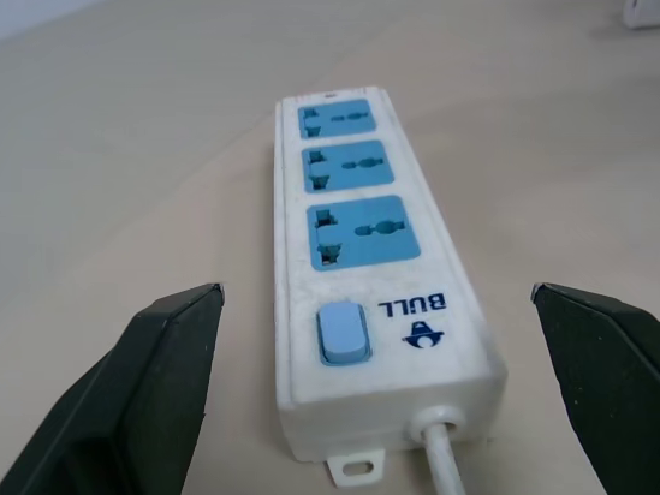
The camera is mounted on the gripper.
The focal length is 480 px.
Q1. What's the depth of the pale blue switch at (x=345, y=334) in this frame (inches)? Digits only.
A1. 5

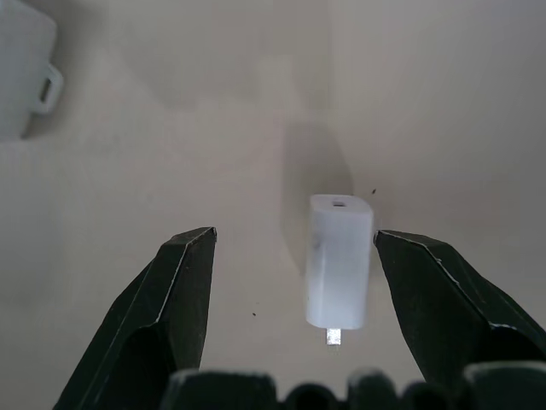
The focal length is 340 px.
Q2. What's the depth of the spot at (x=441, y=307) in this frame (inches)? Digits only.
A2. 3

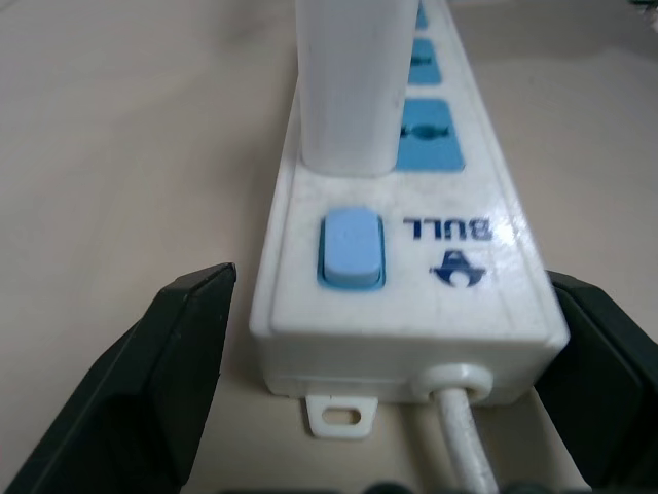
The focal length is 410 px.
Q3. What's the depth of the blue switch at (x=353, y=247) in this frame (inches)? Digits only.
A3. 3

